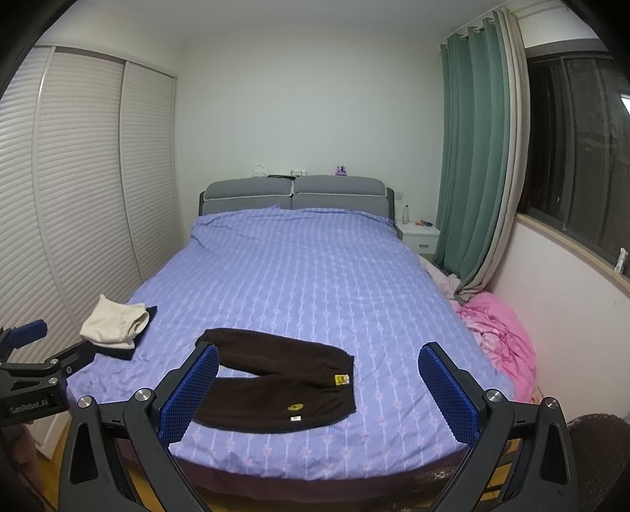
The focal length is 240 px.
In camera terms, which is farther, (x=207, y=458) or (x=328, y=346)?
(x=328, y=346)

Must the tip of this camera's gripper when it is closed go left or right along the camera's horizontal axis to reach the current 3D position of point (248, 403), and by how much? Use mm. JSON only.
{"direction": "left", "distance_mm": 198}

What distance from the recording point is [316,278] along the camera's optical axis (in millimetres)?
1222

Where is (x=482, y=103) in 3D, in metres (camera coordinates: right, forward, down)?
(1.286, 1.253, -1.306)

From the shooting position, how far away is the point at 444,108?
187.2 centimetres

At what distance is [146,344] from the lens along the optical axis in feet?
2.438

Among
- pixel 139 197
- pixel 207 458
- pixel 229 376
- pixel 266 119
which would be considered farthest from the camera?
pixel 266 119

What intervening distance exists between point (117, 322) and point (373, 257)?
141.7 centimetres

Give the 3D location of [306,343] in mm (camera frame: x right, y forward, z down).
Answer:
(-44, 787, 249)

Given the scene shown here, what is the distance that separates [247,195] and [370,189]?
1.158m

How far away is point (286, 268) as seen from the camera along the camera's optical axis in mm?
1311

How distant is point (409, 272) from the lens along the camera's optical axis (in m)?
1.317

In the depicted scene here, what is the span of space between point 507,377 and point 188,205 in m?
3.046

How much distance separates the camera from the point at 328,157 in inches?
88.33

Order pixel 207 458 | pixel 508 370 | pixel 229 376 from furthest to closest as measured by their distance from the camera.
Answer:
pixel 508 370, pixel 229 376, pixel 207 458

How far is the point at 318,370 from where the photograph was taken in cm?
69.4

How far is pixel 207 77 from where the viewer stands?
180.6 centimetres

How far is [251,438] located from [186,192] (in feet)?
8.637

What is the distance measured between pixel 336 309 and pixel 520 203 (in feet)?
4.834

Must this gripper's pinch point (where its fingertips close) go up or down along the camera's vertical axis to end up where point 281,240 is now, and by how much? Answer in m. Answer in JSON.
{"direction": "up", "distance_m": 0.229}

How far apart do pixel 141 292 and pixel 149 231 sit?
3.950ft

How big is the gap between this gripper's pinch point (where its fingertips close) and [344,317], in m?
0.848

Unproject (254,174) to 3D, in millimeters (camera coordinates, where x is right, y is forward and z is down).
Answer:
(-666, 2304, -970)

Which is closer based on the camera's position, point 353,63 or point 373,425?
point 373,425

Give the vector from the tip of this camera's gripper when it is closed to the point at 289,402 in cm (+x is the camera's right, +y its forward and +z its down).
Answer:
(-8.4, 47.0, 33.2)

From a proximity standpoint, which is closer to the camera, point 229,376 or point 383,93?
point 229,376

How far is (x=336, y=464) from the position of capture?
462mm
